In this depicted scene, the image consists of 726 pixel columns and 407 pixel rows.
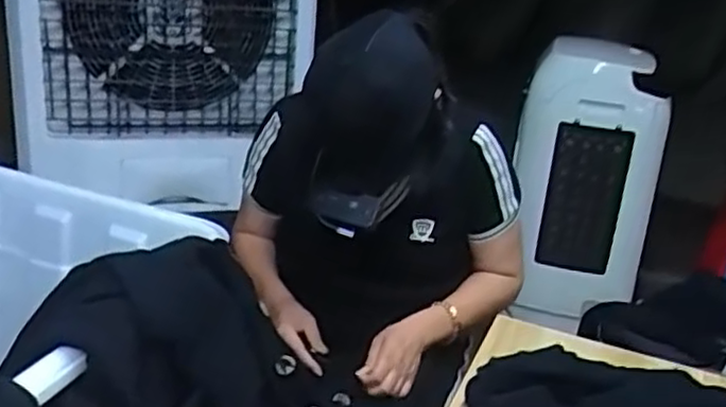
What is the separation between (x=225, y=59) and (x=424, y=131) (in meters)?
1.067

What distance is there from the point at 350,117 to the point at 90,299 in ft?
1.431

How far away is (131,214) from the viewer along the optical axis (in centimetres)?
119.2

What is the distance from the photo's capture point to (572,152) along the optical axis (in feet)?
5.563

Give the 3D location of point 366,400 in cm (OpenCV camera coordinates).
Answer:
(0.5, 29.0, 109.6)

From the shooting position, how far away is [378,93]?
979 millimetres

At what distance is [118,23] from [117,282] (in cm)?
111.7

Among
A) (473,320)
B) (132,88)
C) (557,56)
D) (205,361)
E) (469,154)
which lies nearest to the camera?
(205,361)

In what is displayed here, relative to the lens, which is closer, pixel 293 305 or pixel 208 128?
pixel 293 305

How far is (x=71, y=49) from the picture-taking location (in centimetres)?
179.8

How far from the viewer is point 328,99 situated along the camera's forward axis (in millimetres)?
1074

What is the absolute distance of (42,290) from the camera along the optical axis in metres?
1.289

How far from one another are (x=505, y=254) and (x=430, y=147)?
0.952 feet

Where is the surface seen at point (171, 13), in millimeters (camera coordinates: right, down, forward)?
(-471, -468, 1824)

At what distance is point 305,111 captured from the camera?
3.755ft

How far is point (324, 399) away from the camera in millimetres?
1049

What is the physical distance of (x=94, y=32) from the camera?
181.0cm

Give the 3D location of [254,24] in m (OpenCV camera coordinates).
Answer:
(-0.277, -0.455, 1.889)

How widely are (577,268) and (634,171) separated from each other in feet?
0.890

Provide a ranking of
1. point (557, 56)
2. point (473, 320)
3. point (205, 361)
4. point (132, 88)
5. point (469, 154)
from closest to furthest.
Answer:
point (205, 361) → point (469, 154) → point (473, 320) → point (557, 56) → point (132, 88)

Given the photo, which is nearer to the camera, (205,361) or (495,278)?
(205,361)

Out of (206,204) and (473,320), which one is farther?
(206,204)

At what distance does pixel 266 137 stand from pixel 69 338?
482 millimetres
